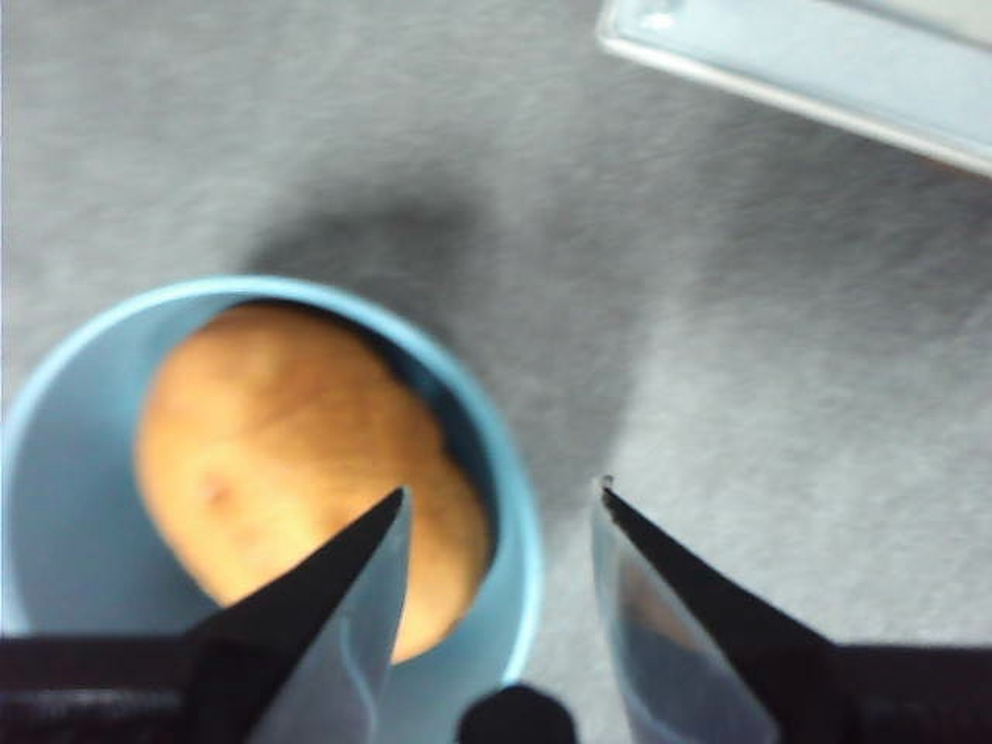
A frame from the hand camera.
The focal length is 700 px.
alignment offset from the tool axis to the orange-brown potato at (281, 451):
left: 4 centimeters and up: 1 centimeter
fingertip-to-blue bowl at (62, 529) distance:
11 centimeters
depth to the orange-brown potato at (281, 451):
14 centimeters
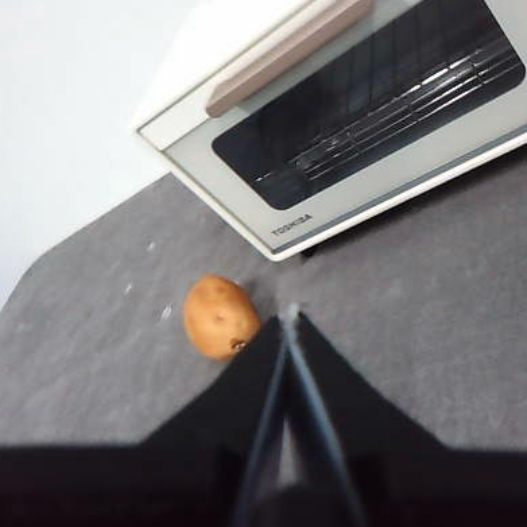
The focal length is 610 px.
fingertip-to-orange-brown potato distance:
39 centimeters
